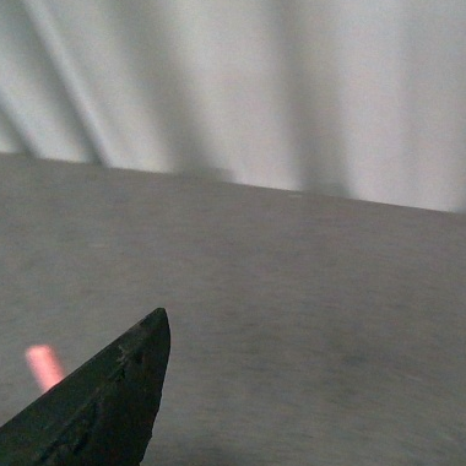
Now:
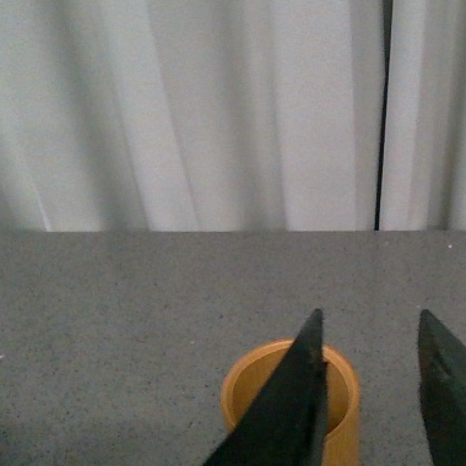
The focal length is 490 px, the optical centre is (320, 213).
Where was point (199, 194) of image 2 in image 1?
[418, 165]
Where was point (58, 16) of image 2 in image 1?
out of view
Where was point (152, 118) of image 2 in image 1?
[378, 73]
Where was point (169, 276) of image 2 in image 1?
[380, 269]
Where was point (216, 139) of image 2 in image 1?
[453, 101]
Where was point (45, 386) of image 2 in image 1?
[256, 404]
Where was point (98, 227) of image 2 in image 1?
[293, 183]
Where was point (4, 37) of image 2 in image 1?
out of view
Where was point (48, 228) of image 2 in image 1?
[240, 178]
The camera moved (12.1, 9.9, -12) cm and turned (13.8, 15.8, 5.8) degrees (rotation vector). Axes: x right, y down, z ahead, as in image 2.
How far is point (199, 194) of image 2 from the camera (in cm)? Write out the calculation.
Match in image 1: (418, 165)
Lens distortion: small
Corrected for the turn = (418, 165) rotated by (-13.8, -15.8, -5.8) degrees = (282, 281)
Parallax in y = 281 - 194 = 87 px
Pixels from centre = 281 - 213 = 68 px
Depth = (focal length × move down - pixels from centre × move ahead) / parallax = (490 × 9.9 - 68 × (-12)) / 87 = (4851 - (-816)) / 87 = 5667 / 87 = 65.1 cm
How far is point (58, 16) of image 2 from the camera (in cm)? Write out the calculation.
Match in image 1: out of view, so can't triangulate
Depth by eye ≈ 55.9 cm
